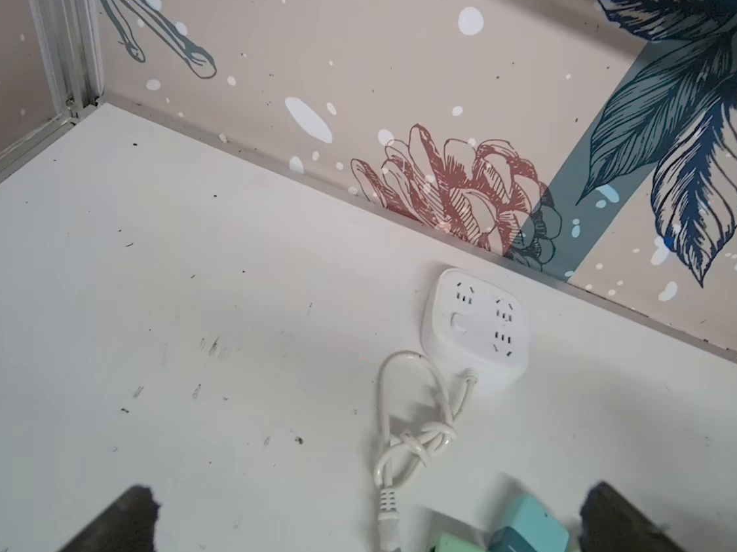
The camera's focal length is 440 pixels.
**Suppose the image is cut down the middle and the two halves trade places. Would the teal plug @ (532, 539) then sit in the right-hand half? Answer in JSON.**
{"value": "no"}

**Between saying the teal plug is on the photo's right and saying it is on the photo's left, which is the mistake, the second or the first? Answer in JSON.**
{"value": "the second"}

